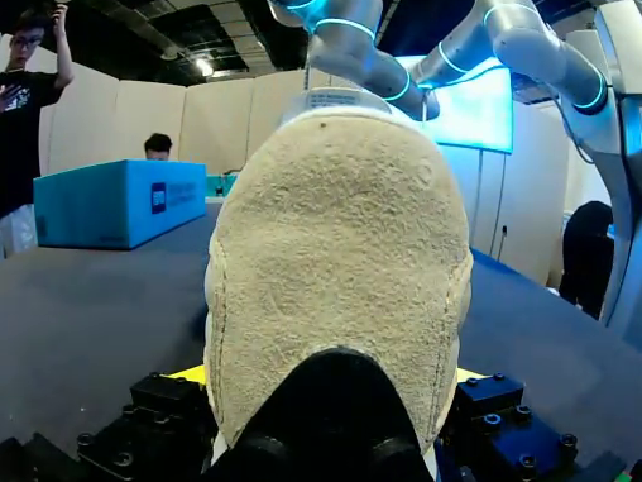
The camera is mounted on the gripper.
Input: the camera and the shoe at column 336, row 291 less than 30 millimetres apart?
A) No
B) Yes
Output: A) No
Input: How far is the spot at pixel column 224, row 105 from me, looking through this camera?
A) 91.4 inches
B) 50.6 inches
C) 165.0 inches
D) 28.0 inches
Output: A) 91.4 inches
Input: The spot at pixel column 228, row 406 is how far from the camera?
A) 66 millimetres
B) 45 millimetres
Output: A) 66 millimetres
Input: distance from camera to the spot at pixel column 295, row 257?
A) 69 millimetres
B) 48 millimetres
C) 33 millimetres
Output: A) 69 millimetres
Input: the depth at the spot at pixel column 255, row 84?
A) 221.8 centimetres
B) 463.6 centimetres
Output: A) 221.8 centimetres
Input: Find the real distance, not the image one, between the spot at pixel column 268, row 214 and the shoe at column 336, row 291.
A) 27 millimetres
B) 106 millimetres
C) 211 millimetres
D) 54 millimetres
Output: A) 27 millimetres
